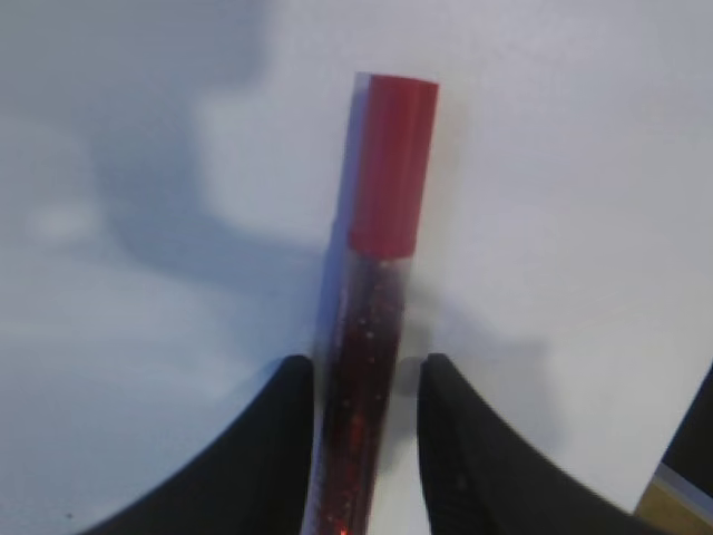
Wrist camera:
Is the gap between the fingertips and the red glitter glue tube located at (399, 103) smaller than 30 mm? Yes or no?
no
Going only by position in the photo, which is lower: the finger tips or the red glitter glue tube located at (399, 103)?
the finger tips
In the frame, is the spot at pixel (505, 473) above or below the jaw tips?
below
